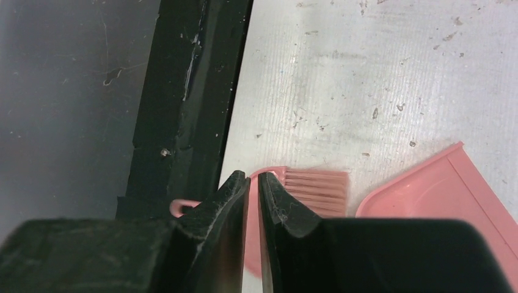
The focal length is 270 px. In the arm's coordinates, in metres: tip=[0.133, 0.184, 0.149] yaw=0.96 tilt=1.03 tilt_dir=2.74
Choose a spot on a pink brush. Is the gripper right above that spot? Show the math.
Pink brush: pixel (317, 186)
Going straight down, the gripper lands at: (296, 179)
Gap right in the image ≈ 0.021 m
Gap up in the image ≈ -0.007 m
Image right, in the arm's axes = (cos(yaw), sin(yaw)) = (cos(0.96), sin(0.96)) = (0.574, 0.819)
Image up, in the arm's axes = (-sin(yaw), cos(yaw)) = (-0.819, 0.574)
Move = gap right * image right + gap up * image up = 0.021 * (0.574, 0.819) + (-0.007) * (-0.819, 0.574) = (0.018, 0.013) m
Target = tip + move = (0.133, 0.184) + (0.018, 0.013) = (0.151, 0.197) m
Distance to move = sqrt(0.018^2 + 0.013^2) = 0.022 m
Lined up (within 0.02 m)? 0.022 >= 0.02, so no
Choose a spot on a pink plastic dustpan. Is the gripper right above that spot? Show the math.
Pink plastic dustpan: pixel (443, 190)
Going straight down, the gripper lands at: (296, 179)
Gap right in the image ≈ 0.135 m
Gap up in the image ≈ -0.011 m
Image right, in the arm's axes = (cos(yaw), sin(yaw)) = (cos(0.96), sin(0.96)) = (0.574, 0.819)
Image up, in the arm's axes = (-sin(yaw), cos(yaw)) = (-0.819, 0.574)
Move = gap right * image right + gap up * image up = 0.135 * (0.574, 0.819) + (-0.011) * (-0.819, 0.574) = (0.086, 0.104) m
Target = tip + move = (0.133, 0.184) + (0.086, 0.104) = (0.219, 0.288) m
Distance to move = sqrt(0.086^2 + 0.104^2) = 0.135 m
Lined up (within 0.02 m)? 0.135 >= 0.02, so no
